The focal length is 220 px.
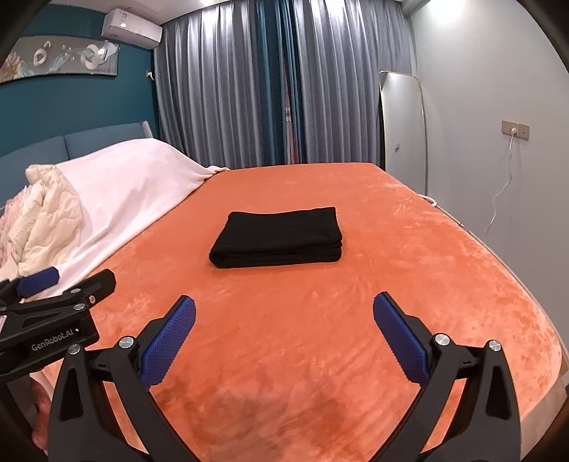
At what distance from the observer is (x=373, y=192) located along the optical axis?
90.7 cm

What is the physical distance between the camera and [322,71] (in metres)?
1.691

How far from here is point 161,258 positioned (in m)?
0.559

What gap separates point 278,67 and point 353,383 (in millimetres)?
2365

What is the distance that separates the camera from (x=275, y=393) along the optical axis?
9.12 inches

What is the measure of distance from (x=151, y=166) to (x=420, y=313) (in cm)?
118.4

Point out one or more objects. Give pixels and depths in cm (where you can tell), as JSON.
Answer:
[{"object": "orange bedspread", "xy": [409, 270], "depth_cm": 41.9}, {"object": "tall mirror", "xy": [402, 124]}]

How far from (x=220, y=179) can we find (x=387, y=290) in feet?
4.352

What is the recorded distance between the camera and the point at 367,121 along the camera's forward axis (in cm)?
188.2

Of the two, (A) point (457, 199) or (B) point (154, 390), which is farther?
(A) point (457, 199)

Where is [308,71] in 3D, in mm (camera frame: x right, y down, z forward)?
(236, -1566, 1723)

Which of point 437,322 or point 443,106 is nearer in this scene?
point 437,322

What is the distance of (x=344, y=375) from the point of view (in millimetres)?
245

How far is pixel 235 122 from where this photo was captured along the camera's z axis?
2055 millimetres

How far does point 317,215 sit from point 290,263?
18.7 centimetres

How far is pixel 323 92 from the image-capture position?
1.793m

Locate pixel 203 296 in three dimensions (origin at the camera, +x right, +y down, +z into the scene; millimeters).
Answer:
(-164, 130, 419)

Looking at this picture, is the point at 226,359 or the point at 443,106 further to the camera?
the point at 443,106
